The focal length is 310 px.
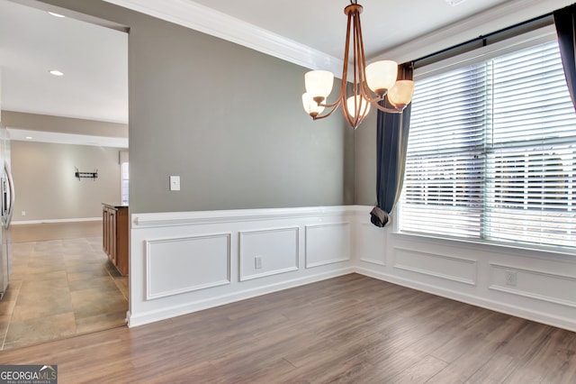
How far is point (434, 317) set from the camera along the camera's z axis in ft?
9.10

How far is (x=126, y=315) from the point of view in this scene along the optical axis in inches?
108

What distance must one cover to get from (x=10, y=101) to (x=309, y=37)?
5.50m

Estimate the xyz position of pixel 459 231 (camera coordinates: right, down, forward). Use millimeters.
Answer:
(1809, 413, 3232)

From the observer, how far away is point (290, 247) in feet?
11.8

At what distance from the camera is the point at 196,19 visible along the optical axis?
279 centimetres

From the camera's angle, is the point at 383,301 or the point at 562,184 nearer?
the point at 562,184

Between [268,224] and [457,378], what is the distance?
2.11 metres

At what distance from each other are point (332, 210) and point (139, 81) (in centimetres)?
260

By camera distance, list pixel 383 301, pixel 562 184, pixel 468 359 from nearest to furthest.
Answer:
pixel 468 359
pixel 562 184
pixel 383 301

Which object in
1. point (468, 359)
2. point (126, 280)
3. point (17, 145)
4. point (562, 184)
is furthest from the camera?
point (17, 145)

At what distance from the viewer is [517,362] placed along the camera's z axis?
6.77 ft

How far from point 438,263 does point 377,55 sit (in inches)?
103

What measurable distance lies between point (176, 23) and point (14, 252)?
5204 mm

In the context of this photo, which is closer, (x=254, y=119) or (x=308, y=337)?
(x=308, y=337)

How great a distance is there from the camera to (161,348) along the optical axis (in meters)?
2.21

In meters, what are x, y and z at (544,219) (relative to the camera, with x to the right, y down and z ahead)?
(2.22, 0.24, 2.65)

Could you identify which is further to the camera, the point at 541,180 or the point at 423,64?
the point at 423,64

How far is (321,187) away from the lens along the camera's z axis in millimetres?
3898

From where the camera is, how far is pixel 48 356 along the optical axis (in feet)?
6.86

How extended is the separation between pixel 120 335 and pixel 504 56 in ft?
13.5

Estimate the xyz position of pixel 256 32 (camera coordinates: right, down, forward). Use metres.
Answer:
(-0.32, -1.65, 3.17)

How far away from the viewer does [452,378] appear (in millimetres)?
1887
